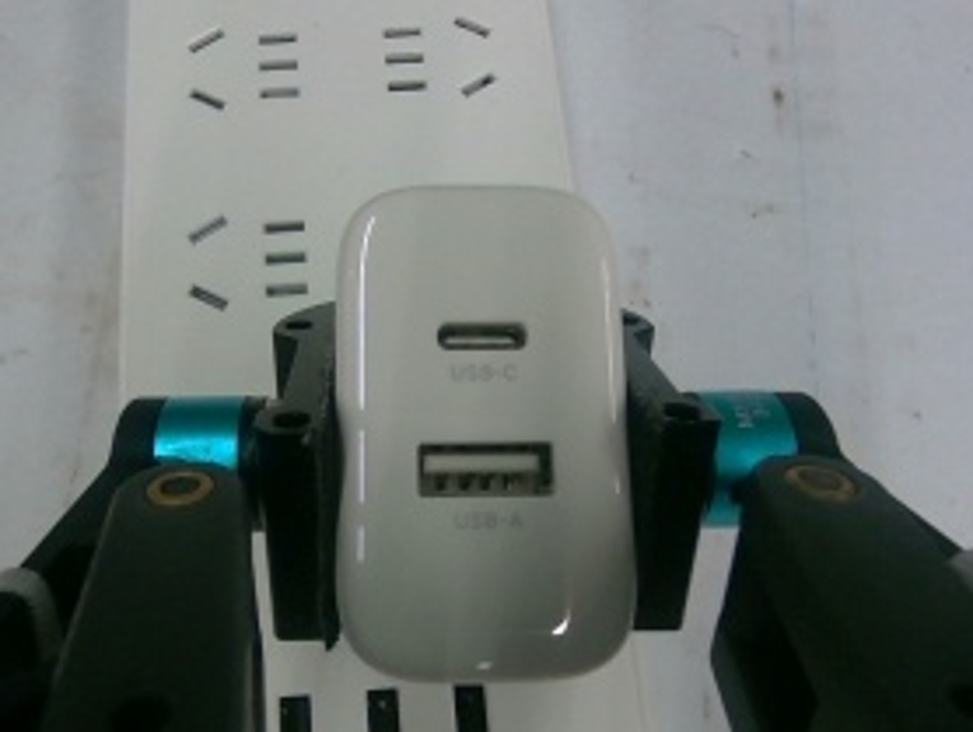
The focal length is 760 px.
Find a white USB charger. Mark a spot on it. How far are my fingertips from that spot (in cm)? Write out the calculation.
Where the fingertips would meet: at (455, 452), depth: about 11.2 cm
White USB charger: at (477, 439), depth: about 8.8 cm
Forward = object depth - fingertip depth = 8.8 - 11.2 = -2.4 cm
Right of the fingertips: about 0.1 cm
Down from the fingertips: about -0.3 cm
Total distance = sqrt(forward^2 + right^2 + down^2) = sqrt((-2.4)^2 + 0.1^2 + (-0.3)^2) = 2.4 cm
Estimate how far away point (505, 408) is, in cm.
8.9
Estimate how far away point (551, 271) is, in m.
0.09
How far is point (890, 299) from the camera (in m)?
0.17
